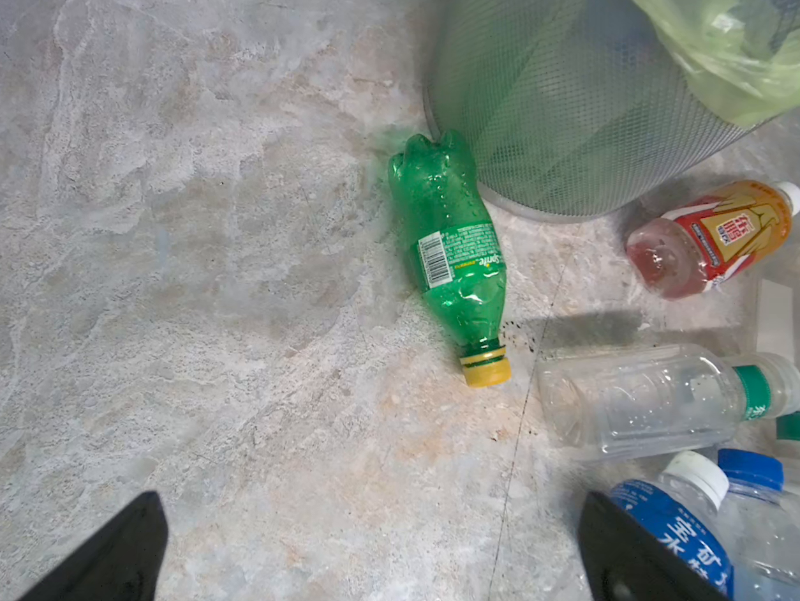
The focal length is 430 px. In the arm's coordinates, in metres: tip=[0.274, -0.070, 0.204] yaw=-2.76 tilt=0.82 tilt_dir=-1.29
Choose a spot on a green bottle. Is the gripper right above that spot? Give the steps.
Green bottle: at (451, 245)
Spot straight below the gripper: (337, 460)
Offset right in the picture ~ 0.068 m
Offset up in the picture ~ 0.118 m
Picture right, in the arm's axes = (cos(yaw), sin(yaw)) = (cos(-2.76), sin(-2.76)) = (-0.928, -0.372)
Picture up, in the arm's axes = (-sin(yaw), cos(yaw)) = (0.372, -0.928)
Move = offset right * picture right + offset up * picture up = 0.068 * (-0.928, -0.372) + 0.118 * (0.372, -0.928) = (-0.019, -0.135) m
New position = tip + move = (0.274, -0.070) + (-0.019, -0.135) = (0.255, -0.205) m
Length of the move = sqrt((-0.019)**2 + (-0.135)**2) = 0.136 m
Lined up (within 0.02 m)? 0.136 >= 0.02, so no
